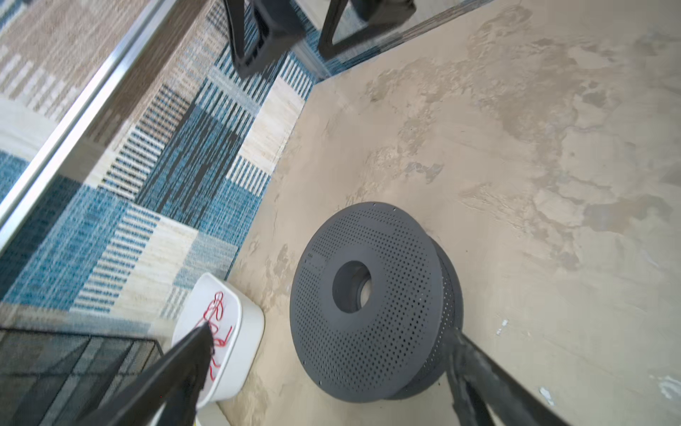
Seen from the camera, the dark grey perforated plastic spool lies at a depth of twenty-three centimetres.
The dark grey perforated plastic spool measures twenty centimetres across.
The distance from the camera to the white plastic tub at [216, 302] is fifty-two centimetres.
